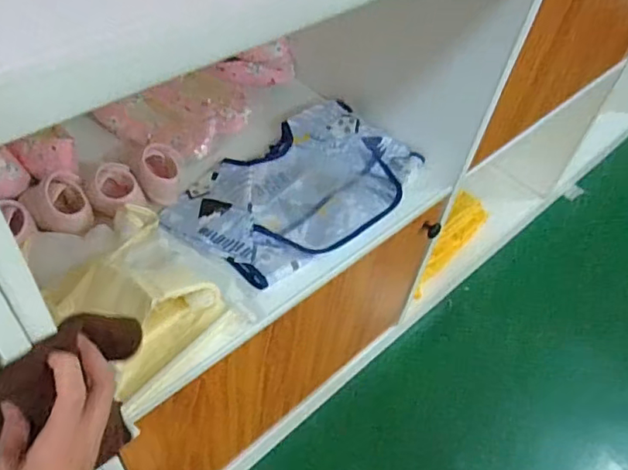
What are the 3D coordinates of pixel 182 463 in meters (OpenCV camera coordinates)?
(-0.174, 0.303, 0.709)

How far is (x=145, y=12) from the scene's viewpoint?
0.847m

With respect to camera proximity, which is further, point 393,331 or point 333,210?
point 393,331

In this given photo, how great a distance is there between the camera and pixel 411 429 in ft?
4.191

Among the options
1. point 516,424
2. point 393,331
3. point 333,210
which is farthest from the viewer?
point 516,424

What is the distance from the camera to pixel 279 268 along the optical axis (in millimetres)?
657

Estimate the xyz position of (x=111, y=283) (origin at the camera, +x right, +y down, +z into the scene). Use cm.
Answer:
(-21.3, 5.1, 56.0)

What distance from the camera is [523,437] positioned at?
1177mm

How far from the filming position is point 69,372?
356 mm

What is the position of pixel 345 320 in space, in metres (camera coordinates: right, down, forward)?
(0.049, 0.134, 0.851)

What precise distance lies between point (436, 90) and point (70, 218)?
51.8 centimetres

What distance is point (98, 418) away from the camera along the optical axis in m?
0.380

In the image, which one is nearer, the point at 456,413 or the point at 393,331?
the point at 393,331

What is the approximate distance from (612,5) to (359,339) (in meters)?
0.655

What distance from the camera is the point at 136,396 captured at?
54.1 cm

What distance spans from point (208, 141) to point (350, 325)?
37.4 centimetres

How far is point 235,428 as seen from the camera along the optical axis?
770mm

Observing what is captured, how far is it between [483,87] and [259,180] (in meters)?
0.318

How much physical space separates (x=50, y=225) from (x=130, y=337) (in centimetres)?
26.9

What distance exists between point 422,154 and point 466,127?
8.9 centimetres

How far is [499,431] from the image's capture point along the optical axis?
47.45 inches

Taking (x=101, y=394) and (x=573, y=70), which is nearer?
(x=101, y=394)

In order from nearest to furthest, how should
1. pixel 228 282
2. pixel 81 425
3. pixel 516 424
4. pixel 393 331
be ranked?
pixel 81 425 → pixel 228 282 → pixel 393 331 → pixel 516 424
